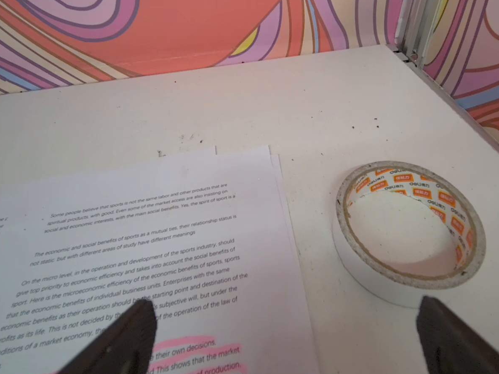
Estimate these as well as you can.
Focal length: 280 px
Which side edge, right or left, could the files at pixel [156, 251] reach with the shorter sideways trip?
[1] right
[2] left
2

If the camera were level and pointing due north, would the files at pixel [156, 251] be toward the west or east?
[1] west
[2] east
1

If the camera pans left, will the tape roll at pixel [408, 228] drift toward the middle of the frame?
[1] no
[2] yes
1

